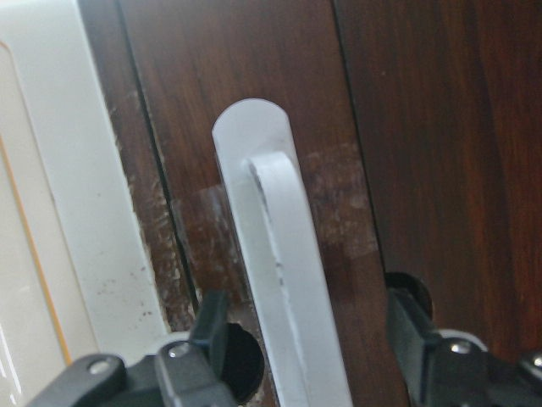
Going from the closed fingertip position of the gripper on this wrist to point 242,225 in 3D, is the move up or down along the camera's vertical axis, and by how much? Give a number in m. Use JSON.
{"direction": "up", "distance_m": 0.030}

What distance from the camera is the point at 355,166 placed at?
16.1cm

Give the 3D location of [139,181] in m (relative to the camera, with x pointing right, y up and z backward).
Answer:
(-0.051, 0.008, -0.145)

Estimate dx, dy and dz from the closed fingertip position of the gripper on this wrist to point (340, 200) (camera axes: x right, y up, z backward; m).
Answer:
(0.014, 0.039, -0.002)

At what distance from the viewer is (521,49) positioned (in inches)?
6.69

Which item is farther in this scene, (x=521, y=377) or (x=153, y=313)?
(x=153, y=313)

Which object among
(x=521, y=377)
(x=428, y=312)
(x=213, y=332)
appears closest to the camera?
(x=521, y=377)

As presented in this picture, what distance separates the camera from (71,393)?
0.088 m

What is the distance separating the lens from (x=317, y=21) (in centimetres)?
15.3

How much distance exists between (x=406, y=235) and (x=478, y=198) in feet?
0.121

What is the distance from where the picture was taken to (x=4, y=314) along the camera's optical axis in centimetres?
14.7

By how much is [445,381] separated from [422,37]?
13.3 centimetres

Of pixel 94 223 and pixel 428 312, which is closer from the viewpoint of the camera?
pixel 94 223

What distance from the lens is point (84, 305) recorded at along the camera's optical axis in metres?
0.151

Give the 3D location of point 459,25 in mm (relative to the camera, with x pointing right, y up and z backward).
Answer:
(76, 73, -164)

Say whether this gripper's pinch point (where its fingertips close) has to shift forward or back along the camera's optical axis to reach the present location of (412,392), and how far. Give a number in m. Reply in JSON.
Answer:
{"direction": "back", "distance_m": 0.038}

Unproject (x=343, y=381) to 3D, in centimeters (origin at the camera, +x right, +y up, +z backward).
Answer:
(2.2, -5.9, -13.0)

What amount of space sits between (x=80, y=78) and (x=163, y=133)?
0.036m

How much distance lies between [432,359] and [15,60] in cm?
16.7

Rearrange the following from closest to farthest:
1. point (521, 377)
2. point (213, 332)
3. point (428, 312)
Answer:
1. point (521, 377)
2. point (213, 332)
3. point (428, 312)

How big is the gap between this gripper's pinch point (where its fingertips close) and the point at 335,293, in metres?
0.014

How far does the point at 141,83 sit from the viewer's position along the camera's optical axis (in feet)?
0.467

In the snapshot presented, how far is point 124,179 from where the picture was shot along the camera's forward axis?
0.490 ft

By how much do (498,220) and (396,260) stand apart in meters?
0.051

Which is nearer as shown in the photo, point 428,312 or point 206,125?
point 206,125

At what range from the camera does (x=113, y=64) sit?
0.140 metres

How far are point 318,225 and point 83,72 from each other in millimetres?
105
